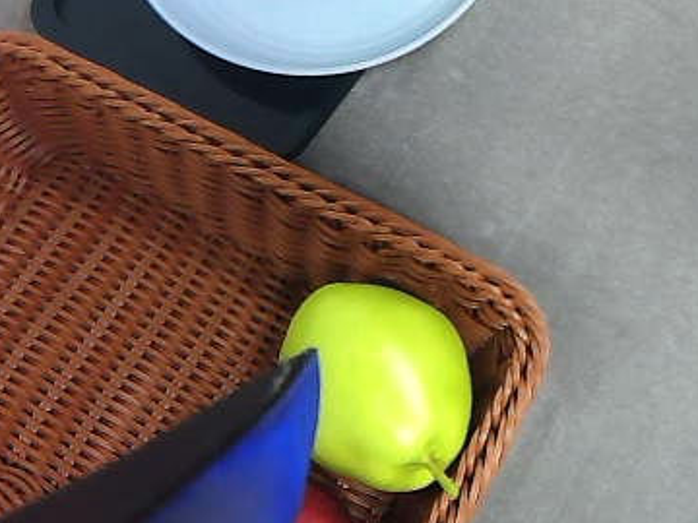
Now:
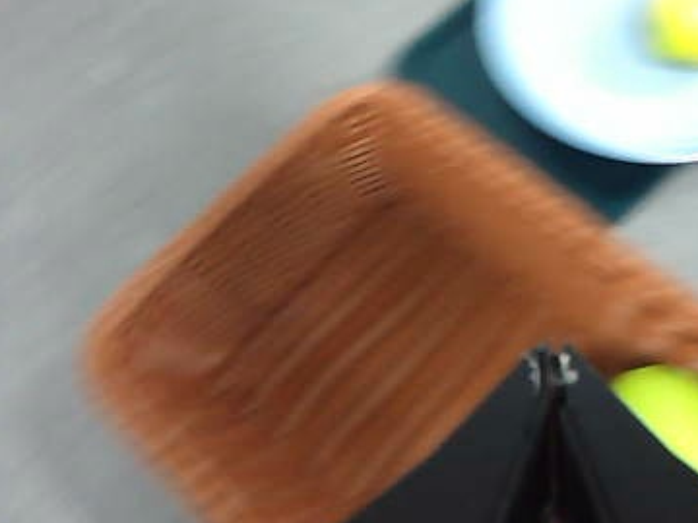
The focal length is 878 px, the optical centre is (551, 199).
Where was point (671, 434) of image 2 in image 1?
[348, 349]
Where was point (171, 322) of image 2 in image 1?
out of view
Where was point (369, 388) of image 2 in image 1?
[63, 361]
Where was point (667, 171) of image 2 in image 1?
[352, 74]
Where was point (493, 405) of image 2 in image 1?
on the gripper
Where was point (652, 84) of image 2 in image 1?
out of view
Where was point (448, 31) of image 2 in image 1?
out of view
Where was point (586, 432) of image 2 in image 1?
on the gripper
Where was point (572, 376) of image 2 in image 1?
on the gripper
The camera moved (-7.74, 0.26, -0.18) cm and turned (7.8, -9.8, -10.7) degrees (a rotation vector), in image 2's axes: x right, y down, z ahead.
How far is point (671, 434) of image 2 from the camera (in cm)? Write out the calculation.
Same point in image 1: (348, 349)
Lens distortion: small
Corrected for the turn = (348, 349) rotated by (-7.8, 9.8, 10.7) degrees = (462, 442)
Shift in x = 462 - 671 = -209 px
Pixels from centre = 462 - 551 = -89 px
Depth = (focal length × move right - pixels from centre × move ahead) / shift = (878 × (-7.74) - (-89) × (-0.18)) / (-209) = (-6795.72 - 16.02) / (-209) = -6811.74 / (-209) = 32.6 cm
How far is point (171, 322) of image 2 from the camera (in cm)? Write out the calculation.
Same point in image 1: out of view, so can't triangulate
Estimated depth ≈ 41.0 cm
